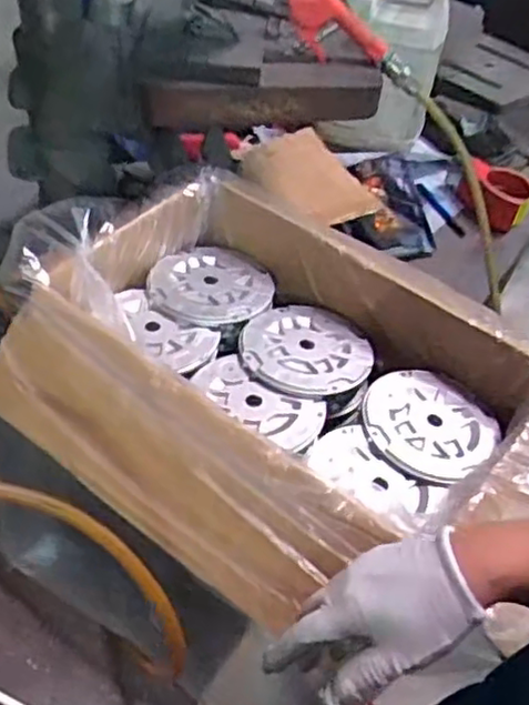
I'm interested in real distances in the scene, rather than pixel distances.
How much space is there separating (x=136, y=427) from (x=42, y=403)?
0.109 meters

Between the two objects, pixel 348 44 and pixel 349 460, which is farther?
pixel 348 44

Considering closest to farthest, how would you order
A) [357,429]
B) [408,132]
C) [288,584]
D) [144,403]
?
[288,584] < [144,403] < [357,429] < [408,132]

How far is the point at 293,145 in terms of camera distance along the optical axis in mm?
1107

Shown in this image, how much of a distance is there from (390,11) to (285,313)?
0.572 metres

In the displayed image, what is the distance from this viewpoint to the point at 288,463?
585 mm

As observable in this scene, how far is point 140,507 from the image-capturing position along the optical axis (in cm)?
62.7

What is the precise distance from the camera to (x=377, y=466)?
67.7cm

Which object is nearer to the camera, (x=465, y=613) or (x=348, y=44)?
(x=465, y=613)

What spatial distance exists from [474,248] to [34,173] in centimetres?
65.2

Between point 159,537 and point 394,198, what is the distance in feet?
2.304

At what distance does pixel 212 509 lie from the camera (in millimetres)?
599

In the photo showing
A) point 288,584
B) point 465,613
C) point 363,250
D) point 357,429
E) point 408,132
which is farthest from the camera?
point 408,132

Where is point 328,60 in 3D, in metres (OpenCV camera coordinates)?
(0.072, -0.325, 0.860)

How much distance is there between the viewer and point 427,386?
74.8 centimetres

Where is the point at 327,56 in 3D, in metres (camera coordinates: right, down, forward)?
(0.071, -0.333, 0.867)

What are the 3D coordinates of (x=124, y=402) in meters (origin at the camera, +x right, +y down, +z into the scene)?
(-0.121, 0.044, 0.642)

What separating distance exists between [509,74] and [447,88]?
0.140 m

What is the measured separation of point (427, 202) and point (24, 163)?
1.946 feet

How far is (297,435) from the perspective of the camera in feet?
2.285

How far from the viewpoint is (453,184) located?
1.226 metres

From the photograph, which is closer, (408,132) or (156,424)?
(156,424)

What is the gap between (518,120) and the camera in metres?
1.620
